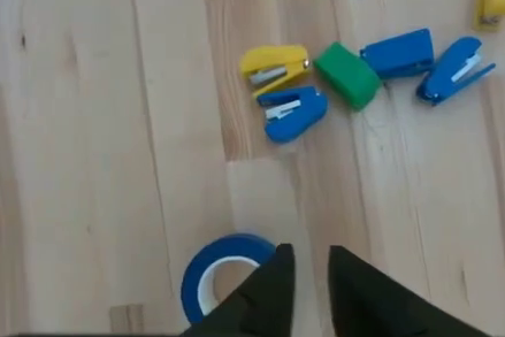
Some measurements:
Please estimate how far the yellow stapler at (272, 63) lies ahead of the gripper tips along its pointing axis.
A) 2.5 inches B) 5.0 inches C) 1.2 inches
B
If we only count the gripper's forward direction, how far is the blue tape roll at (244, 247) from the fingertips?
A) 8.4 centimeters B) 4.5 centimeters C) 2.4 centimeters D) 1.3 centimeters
A
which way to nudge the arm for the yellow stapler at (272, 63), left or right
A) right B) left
B
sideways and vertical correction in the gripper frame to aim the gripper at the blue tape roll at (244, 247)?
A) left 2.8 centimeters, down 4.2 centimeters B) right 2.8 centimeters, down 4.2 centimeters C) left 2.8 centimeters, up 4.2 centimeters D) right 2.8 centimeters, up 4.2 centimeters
A
